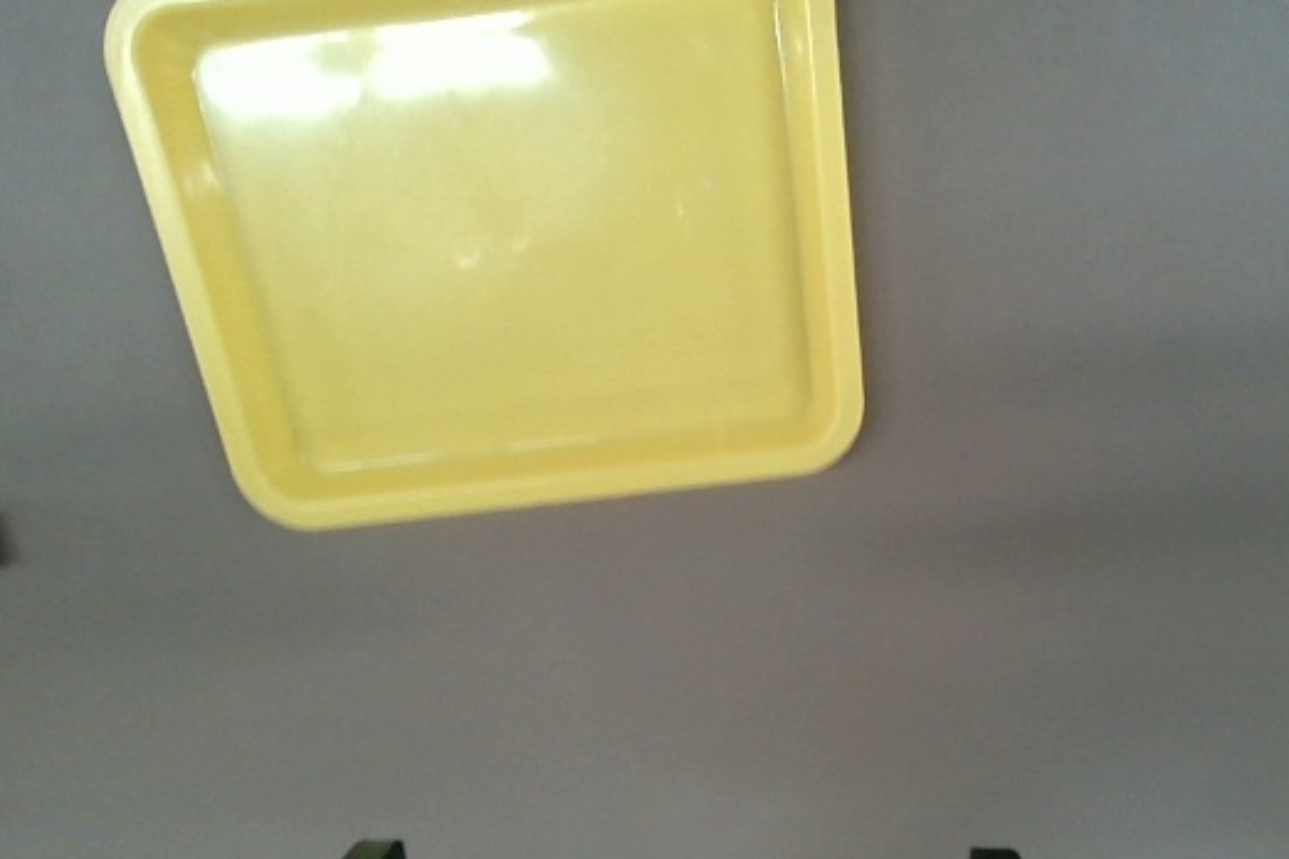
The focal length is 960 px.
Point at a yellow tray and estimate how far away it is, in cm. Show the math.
Location: (497, 245)
Opposite edges: (165, 261), (845, 182)
Span in pixels = √((845 - 165)² + (261 - 182)²) = 685 px
Actual span ≈ 33.5 cm
Distance = focal length · actual span / span in pixels = 960 · 33.5 / 685 = 46.9 cm
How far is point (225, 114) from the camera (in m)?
0.47
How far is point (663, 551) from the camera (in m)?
0.55
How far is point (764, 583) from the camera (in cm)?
56.1
